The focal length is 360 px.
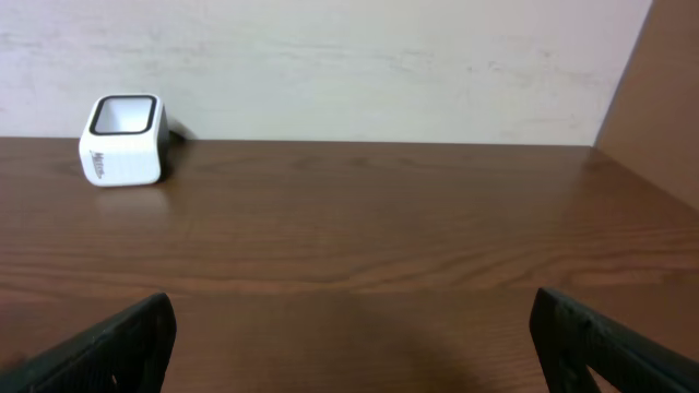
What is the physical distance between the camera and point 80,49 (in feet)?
1.666

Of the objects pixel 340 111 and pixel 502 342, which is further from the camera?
pixel 340 111

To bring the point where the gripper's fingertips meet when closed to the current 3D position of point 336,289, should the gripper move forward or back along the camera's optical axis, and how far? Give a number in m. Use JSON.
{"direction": "forward", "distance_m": 0.227}

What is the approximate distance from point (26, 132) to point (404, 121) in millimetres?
613

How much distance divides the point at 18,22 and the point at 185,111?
9.26 inches

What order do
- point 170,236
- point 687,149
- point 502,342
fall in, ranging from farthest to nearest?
point 687,149 → point 170,236 → point 502,342

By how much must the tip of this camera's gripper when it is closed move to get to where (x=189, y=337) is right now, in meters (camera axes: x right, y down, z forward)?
(-0.121, 0.076, 0.177)

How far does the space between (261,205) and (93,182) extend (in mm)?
213

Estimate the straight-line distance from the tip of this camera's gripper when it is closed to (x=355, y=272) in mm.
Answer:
250

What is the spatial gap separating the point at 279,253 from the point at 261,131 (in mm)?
296

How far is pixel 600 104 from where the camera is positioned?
0.612 metres

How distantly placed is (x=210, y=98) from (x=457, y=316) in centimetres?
47.7

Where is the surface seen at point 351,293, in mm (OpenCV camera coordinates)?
(4, 88, 319)

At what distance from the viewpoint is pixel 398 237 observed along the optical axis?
0.392 metres

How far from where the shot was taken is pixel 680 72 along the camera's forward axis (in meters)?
0.499

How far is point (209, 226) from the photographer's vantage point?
0.390 metres

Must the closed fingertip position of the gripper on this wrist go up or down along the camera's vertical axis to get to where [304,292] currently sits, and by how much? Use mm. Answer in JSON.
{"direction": "down", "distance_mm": 52}

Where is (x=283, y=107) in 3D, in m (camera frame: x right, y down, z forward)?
(-0.102, -0.141, 0.574)

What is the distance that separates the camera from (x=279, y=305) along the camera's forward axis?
0.993ft

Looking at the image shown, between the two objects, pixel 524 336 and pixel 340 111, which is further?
pixel 340 111

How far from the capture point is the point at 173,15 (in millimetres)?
495

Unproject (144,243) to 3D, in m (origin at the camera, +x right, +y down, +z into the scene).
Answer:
(-0.206, 0.050, 0.360)

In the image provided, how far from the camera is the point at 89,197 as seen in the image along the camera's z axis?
1.402ft

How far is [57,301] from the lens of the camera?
0.293 m

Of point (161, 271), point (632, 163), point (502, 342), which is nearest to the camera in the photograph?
point (502, 342)

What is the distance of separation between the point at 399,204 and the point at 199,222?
238 mm

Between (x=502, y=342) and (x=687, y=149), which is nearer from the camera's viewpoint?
(x=502, y=342)
